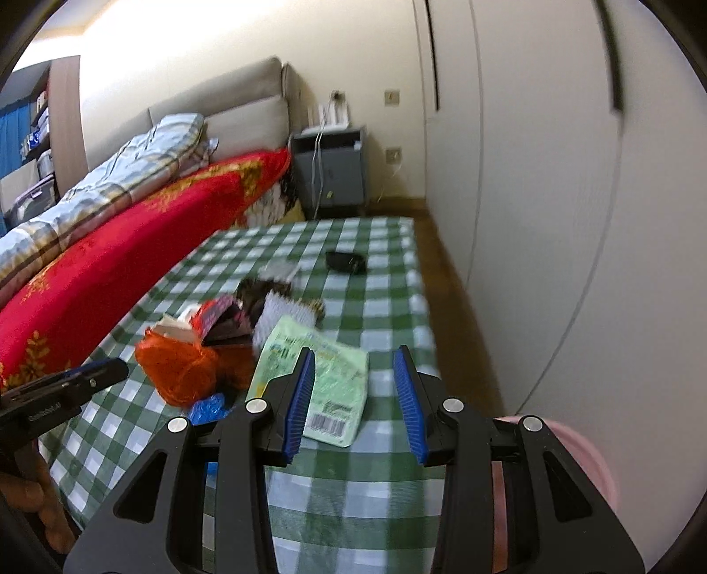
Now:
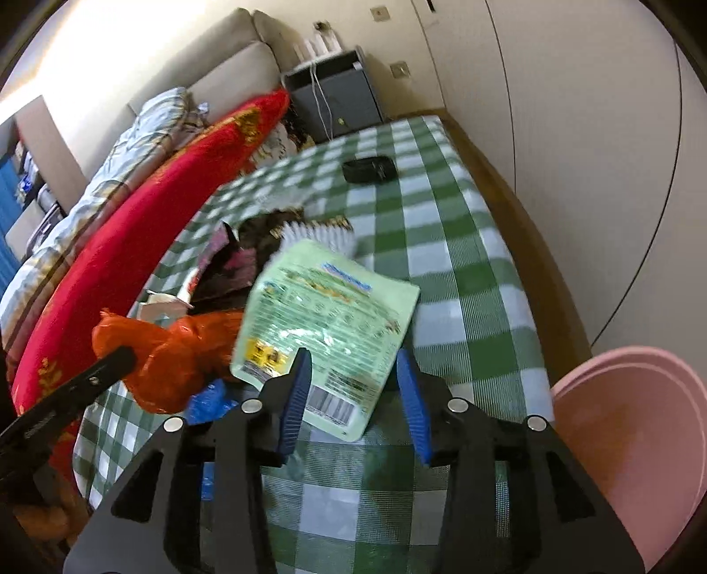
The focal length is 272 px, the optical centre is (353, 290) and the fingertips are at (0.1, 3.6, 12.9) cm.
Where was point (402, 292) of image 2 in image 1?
[360, 356]
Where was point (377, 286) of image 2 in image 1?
[343, 350]
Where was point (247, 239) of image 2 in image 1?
[246, 297]
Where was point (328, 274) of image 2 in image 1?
[309, 341]
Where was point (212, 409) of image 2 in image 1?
[214, 413]
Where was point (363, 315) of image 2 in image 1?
[341, 366]
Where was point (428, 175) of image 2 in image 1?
[389, 276]
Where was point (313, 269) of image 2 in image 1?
[299, 338]
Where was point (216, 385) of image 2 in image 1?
[218, 396]
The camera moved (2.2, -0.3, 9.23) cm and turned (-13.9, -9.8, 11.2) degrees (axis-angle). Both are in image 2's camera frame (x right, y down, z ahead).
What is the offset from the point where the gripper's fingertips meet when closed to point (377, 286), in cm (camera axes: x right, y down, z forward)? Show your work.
Match in image 1: (343, 350)
Lens distortion: too large to triangulate
Depth ≈ 17.7 cm
Right of the camera = (x - centre x) * depth / focal length = (377 - 353) * 17.7 / 272 = 1.6 cm
Down from the camera = (y - centre y) * depth / focal length = (286 - 290) * 17.7 / 272 = -0.3 cm
From the fingertips = (right, down, depth) - fingertips = (1.6, -0.3, 17.7) - (0.1, 3.6, 12.9) = (1.5, -3.9, 4.8) cm
Between the fingers? no
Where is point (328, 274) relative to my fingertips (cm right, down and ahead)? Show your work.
Match in image 1: (309, 341)
Lens distortion: small
Corrected for the turn = (309, 341) rotated by (13.9, 9.8, -11.2) degrees = (360, 277)
Shift in x = 360 - 328 = 32 px
Pixels from centre = 360 - 353 = 7 px
Depth = (focal length * move right - pixels from centre * move ahead) / shift = (272 * 2.2 - 7 * 9.23) / 32 = (598.4 - 64.61) / 32 = 533.79 / 32 = 16.7 cm
Right of the camera = (x - centre x) * depth / focal length = (328 - 353) * 16.7 / 272 = -1.5 cm
Down from the camera = (y - centre y) * depth / focal length = (274 - 290) * 16.7 / 272 = -1.0 cm
From the fingertips = (right, down, depth) - fingertips = (-1.5, -1.0, 16.7) - (0.1, 3.6, 12.9) = (-1.6, -4.6, 3.8) cm
Between the fingers? no
